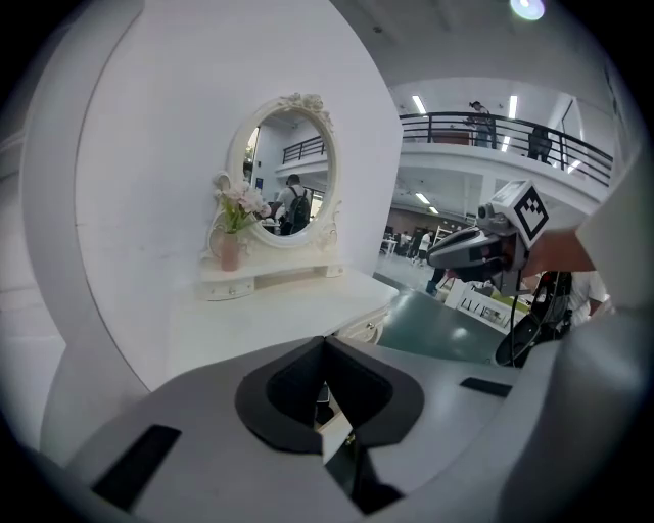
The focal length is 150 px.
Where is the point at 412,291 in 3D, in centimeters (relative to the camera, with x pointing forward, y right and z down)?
(284.6, 174.7, 60.9)

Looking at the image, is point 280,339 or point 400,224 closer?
point 280,339

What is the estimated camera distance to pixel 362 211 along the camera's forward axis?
3.442 ft

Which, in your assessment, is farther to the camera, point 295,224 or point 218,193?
point 295,224

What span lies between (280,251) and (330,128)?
2.107 ft

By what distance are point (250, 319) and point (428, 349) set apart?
1888mm

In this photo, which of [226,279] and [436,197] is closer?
[226,279]

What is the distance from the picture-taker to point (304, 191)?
2.319ft

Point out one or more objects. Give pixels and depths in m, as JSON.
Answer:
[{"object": "white tabletop", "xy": [276, 306], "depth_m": 0.503}]

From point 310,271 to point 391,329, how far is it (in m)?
1.445

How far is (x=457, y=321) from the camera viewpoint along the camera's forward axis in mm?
1987

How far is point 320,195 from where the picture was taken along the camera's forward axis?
0.781 metres

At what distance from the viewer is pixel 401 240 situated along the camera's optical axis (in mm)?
4477

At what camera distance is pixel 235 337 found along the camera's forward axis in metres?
0.341

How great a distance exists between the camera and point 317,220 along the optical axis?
799 mm

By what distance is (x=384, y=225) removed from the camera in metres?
1.396

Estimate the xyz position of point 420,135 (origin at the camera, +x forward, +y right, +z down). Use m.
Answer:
(2.655, 2.208, -2.946)

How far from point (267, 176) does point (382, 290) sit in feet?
2.505
